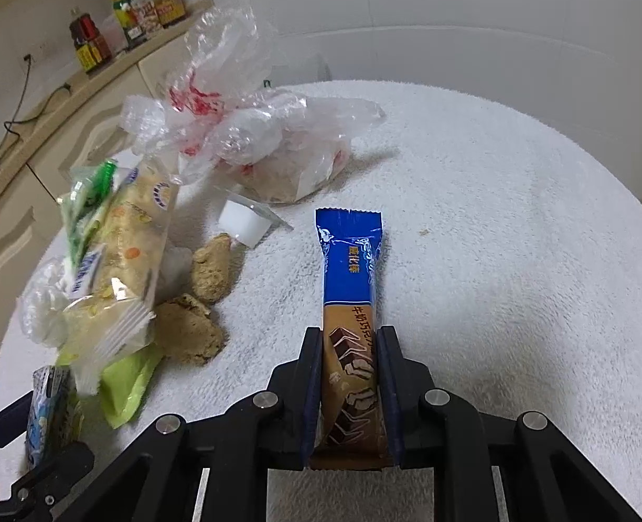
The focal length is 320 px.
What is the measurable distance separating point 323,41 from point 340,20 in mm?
91

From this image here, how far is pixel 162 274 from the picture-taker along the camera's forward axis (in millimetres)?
154

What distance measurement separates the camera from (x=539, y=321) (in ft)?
0.373

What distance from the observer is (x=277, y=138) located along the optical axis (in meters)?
0.150

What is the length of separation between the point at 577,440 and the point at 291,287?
5.73 inches

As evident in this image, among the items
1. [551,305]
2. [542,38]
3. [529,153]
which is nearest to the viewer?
[551,305]

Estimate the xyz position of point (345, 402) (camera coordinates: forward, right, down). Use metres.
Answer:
(0.096, 0.007, 0.045)

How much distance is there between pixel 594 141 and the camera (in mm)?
750

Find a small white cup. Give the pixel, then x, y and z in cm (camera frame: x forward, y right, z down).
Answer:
[244,224], at (17.1, -4.1, -2.0)

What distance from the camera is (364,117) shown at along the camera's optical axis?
0.535ft

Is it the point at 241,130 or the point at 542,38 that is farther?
the point at 542,38

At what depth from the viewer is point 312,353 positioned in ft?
0.332

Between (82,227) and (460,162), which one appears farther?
(460,162)

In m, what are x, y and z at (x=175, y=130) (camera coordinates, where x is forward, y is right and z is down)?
(0.147, -0.077, -0.067)

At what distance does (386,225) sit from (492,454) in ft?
0.406

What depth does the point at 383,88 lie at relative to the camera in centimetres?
25.3

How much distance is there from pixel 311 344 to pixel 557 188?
167mm

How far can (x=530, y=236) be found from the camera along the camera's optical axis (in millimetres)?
139
